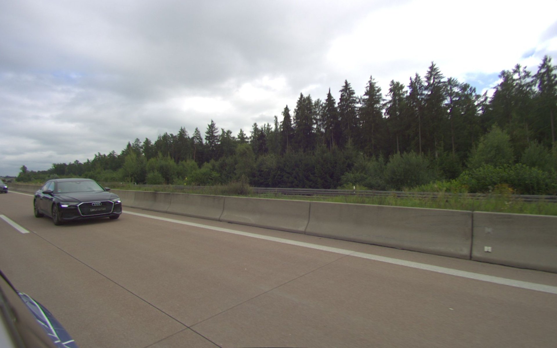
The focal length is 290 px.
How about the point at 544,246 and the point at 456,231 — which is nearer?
the point at 544,246

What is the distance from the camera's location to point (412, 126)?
69623mm

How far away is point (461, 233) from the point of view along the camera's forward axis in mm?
5207

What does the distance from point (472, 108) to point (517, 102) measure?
14507 millimetres

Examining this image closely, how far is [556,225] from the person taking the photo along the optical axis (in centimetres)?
442

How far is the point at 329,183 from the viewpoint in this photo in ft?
157

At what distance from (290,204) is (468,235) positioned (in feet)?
13.3

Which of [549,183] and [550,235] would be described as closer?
[550,235]

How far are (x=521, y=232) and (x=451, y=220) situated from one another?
98 centimetres

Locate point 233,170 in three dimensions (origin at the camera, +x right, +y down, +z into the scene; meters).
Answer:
(-9.00, -0.54, 63.57)

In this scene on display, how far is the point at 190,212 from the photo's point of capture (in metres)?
10.7

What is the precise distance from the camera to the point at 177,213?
11274 mm

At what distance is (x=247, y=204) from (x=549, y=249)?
22.2 feet

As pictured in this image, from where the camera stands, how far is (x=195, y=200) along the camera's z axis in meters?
10.8

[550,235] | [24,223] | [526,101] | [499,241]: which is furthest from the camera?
[526,101]

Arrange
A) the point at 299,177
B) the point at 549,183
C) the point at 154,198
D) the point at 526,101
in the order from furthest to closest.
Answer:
the point at 526,101
the point at 299,177
the point at 549,183
the point at 154,198

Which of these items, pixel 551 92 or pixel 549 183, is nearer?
pixel 549 183

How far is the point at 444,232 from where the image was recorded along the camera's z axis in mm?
5389

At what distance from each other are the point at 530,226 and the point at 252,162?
54307 mm

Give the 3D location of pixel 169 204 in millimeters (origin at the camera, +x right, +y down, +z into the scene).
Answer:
(-4352, 1282, 12045)

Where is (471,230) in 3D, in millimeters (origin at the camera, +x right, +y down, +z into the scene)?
(3487, 992, 5112)

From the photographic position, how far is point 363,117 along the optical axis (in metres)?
76.6

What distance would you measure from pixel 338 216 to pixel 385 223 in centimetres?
116
